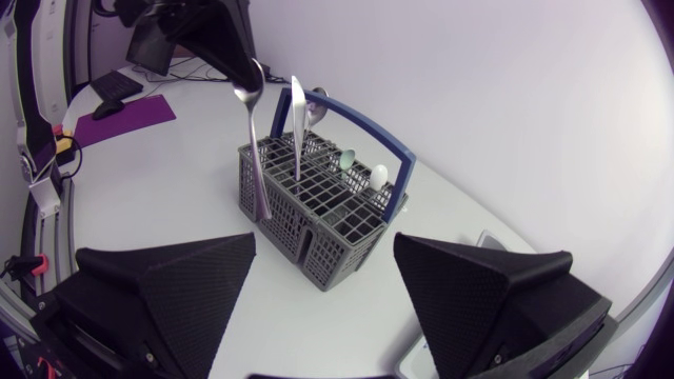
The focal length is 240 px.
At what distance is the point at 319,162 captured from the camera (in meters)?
0.35

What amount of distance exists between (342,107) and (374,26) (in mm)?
605

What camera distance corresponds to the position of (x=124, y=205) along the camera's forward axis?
31.2 cm

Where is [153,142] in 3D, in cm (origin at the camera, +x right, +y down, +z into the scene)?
(-42.5, -8.5, 46.8)

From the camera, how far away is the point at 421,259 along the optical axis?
0.253 ft

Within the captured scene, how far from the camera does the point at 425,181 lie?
632mm

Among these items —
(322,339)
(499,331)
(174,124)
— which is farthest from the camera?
(174,124)

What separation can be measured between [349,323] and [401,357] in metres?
0.09

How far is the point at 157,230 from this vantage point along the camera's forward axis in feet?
1.00

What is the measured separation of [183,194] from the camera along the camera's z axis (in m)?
0.38

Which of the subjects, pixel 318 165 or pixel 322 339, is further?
pixel 318 165

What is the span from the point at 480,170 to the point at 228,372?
0.74 metres

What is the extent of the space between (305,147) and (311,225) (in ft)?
0.49

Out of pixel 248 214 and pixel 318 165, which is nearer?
pixel 318 165

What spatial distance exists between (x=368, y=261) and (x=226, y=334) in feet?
0.80

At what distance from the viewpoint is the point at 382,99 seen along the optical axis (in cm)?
76.0

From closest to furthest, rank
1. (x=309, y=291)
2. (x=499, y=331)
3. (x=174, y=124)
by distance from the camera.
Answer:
(x=499, y=331) → (x=309, y=291) → (x=174, y=124)

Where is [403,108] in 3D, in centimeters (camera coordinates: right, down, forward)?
(24.6, -22.0, 72.1)

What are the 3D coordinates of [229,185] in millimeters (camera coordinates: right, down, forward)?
(-188, 16, 432)

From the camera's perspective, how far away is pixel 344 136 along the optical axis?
0.72 m

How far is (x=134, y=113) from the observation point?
0.55 meters

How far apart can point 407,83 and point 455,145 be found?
24.4 centimetres

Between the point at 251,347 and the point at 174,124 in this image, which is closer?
the point at 251,347
